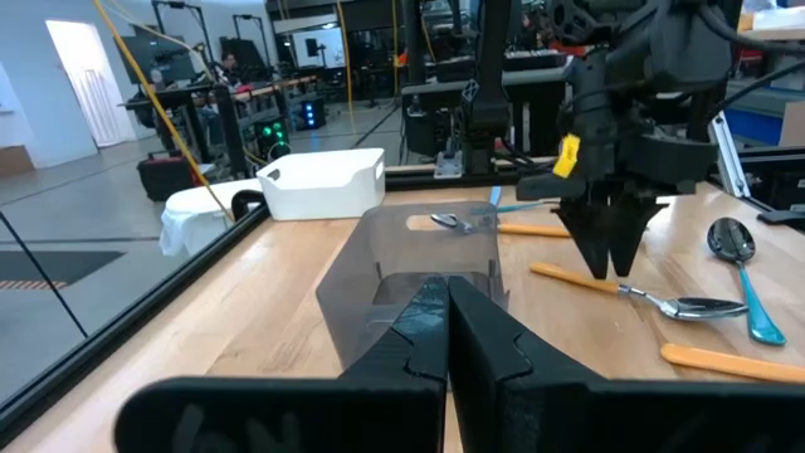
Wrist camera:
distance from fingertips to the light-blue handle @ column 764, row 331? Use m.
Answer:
approximately 0.352 m
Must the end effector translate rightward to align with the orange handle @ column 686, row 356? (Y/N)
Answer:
Y
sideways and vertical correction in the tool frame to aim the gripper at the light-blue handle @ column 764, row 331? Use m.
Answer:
right by 0.274 m; down by 0.129 m
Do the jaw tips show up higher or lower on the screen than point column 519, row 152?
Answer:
lower
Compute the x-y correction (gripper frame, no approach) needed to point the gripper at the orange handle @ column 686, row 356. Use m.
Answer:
right by 0.200 m; down by 0.137 m
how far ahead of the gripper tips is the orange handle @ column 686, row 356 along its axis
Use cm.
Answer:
approximately 15.8 cm
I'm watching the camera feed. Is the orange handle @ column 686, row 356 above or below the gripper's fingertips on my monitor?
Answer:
below
